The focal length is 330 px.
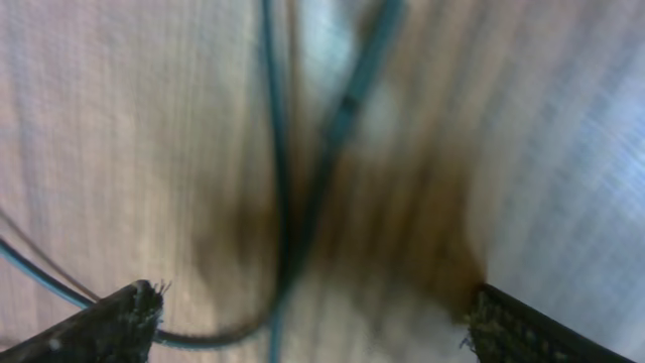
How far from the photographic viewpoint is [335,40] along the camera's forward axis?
83mm

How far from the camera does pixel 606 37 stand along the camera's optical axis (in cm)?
7.0

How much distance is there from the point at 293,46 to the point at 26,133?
0.354 ft

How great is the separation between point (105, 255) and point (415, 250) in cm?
12.1

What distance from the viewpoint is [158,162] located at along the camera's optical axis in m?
0.11

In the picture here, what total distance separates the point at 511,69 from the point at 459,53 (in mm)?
13

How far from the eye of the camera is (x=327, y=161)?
95 millimetres

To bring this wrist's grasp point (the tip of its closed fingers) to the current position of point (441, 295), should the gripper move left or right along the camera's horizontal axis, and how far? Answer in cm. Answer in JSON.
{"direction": "right", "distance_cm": 3.8}

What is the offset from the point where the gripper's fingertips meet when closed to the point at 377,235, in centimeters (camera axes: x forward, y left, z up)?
(0.4, -1.8, 1.8)

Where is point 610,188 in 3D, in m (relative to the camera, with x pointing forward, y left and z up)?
(0.080, -0.072, -0.002)

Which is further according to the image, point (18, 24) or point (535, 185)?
point (18, 24)

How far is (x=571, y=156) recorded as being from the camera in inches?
3.12

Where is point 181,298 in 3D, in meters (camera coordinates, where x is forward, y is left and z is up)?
(0.129, 0.054, -0.047)

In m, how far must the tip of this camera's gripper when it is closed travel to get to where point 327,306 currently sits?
0.02

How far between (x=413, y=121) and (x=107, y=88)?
0.10 metres

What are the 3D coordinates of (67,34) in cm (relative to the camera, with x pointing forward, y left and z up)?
(10.1, 7.9, 4.6)

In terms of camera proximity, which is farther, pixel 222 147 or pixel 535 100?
pixel 222 147

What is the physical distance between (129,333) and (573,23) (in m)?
0.13

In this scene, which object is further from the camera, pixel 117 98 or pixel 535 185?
pixel 117 98

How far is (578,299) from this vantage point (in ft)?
0.30

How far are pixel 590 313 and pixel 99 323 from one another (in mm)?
125

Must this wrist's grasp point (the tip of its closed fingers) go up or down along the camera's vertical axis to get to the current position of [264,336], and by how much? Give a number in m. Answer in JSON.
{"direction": "down", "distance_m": 0.025}

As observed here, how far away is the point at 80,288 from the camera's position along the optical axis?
14.2 centimetres

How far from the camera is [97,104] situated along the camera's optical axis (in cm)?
10.7

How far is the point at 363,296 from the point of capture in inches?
4.24
